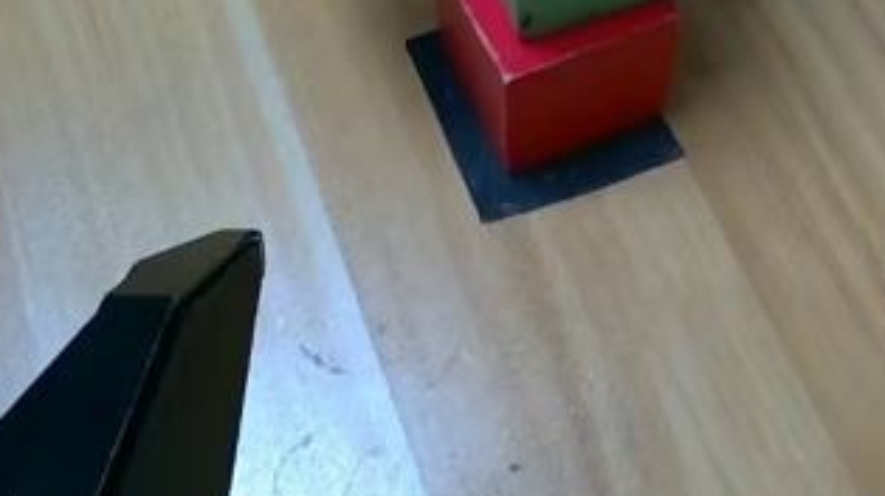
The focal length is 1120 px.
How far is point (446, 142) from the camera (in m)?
0.26
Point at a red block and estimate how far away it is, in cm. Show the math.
Pixel: (565, 91)
Edge pixels: (442, 36), (662, 108)
Size in the image = √((662 - 442)² + (108 - 36)²) = 231 px
True size ≈ 5.3 cm
Distance from the camera = focal length · true size / size in the image = 1120 · 5.3 / 231 = 25.7 cm
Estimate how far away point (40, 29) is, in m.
0.28
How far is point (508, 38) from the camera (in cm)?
22.9
